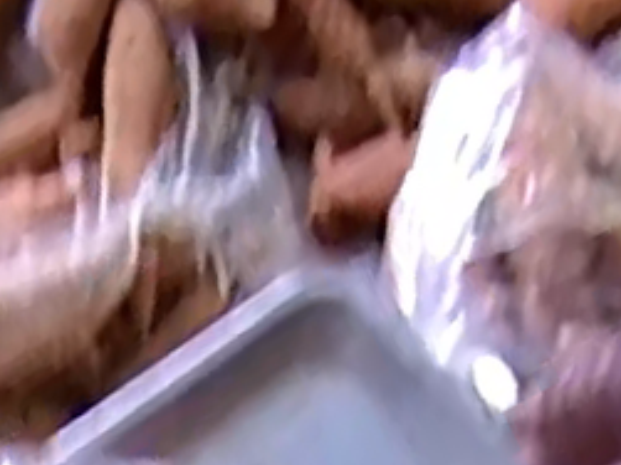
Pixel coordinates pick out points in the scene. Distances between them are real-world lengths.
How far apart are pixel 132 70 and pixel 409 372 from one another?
0.197m

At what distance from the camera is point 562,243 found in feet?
1.985

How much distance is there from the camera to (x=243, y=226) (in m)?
0.661

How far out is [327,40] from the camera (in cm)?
69.3

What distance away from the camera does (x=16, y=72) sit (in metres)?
0.703

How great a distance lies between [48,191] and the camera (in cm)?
64.8

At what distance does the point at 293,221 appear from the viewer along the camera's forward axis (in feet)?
2.244

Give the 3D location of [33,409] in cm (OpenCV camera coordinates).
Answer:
(-11.4, 7.3, 65.7)

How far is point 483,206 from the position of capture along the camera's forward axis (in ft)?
2.047

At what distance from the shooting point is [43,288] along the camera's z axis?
23.73 inches

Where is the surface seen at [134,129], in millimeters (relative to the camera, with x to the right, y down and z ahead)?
(-72, -42, 662)

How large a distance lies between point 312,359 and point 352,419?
25 mm

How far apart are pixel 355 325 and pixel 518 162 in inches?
4.00

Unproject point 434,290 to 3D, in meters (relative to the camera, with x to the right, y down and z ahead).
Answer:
(0.046, 0.022, 0.608)

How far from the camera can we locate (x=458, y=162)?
0.634 m
